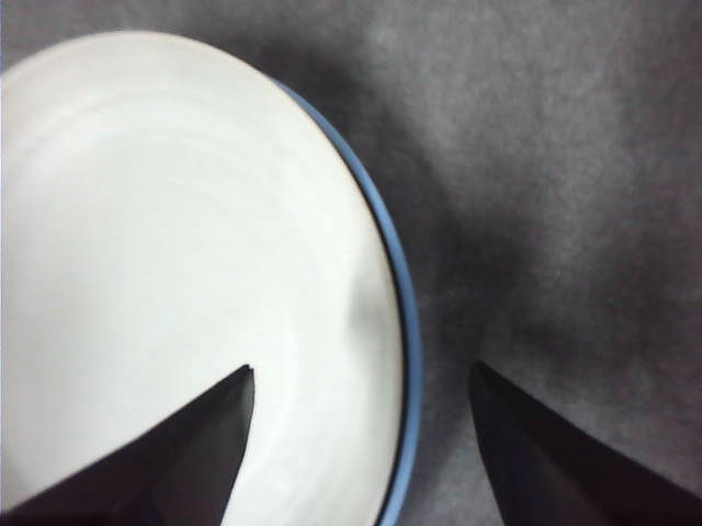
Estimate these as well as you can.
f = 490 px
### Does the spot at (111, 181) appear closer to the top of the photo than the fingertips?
Yes.

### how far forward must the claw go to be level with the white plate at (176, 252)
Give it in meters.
Approximately 0.064 m.

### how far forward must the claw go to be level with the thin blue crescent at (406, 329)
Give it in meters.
Approximately 0.009 m.

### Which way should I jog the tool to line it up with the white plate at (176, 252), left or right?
My answer: left.

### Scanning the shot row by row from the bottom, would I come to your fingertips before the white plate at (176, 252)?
Yes.

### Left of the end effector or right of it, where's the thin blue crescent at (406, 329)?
Going by the photo, right.

